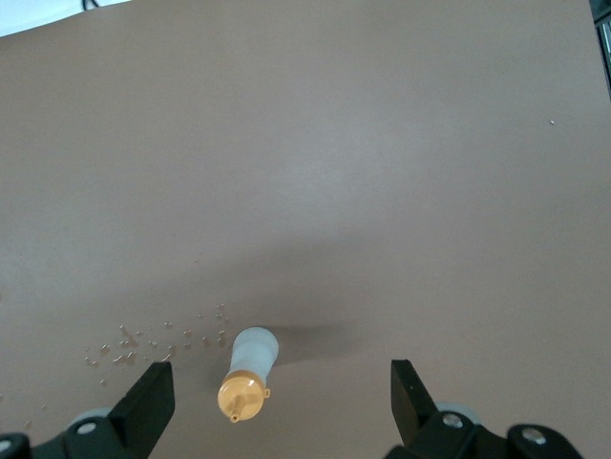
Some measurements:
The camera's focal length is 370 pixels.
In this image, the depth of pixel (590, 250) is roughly 23.1 in.
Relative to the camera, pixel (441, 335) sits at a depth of 23.3 in.
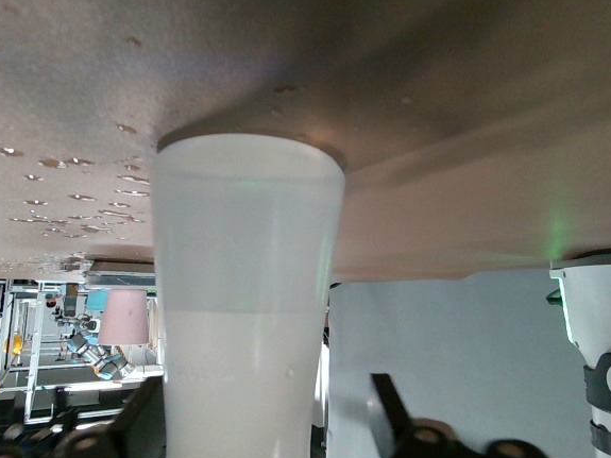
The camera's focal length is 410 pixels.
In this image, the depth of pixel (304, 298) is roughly 5.2 in.
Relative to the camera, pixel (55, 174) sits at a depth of 6.7 in.
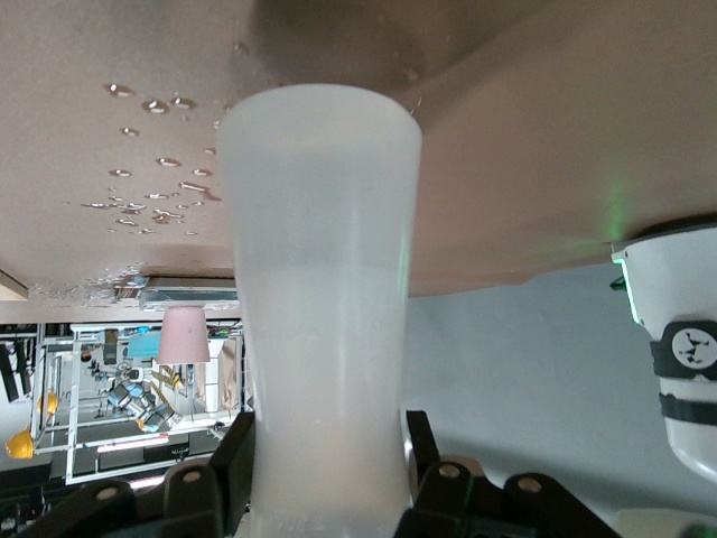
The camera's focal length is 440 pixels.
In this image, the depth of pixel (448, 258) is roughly 22.8 in.
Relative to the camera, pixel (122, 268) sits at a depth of 21.5 in.
